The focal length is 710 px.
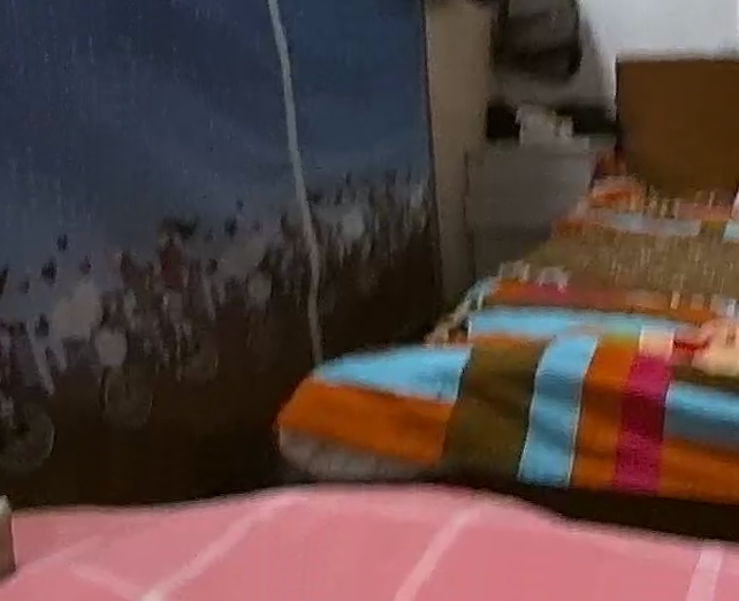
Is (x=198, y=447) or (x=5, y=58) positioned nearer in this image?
(x=5, y=58)

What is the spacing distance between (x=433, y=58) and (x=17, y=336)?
5.040ft

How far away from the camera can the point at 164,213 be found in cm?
107.0

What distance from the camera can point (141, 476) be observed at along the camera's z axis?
3.294 feet

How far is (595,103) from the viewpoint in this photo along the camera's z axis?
2.422 m

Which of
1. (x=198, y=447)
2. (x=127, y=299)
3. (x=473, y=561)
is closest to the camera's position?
(x=473, y=561)

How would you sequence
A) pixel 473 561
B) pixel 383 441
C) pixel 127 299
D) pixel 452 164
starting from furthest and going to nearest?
pixel 452 164
pixel 127 299
pixel 383 441
pixel 473 561

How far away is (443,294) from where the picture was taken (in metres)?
2.030

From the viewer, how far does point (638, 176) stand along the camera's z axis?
2.307 metres

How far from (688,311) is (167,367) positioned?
0.774 metres

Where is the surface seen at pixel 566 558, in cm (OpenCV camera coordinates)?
(7.2, 9.6, 24.4)

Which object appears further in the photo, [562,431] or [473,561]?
[562,431]

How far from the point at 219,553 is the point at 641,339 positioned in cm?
50.5

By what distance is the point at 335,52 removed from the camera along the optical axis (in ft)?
4.851

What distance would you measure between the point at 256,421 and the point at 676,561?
1061mm

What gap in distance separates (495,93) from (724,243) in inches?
48.14

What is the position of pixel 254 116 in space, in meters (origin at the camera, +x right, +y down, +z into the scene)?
(-0.217, -0.333, 1.250)

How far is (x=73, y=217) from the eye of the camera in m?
0.925

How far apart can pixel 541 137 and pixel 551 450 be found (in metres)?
1.778

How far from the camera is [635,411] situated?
0.581 metres

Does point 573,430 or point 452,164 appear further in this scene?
point 452,164

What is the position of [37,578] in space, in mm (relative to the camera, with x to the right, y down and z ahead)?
(-169, 121, 299)

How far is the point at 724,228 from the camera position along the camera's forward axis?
1.685m
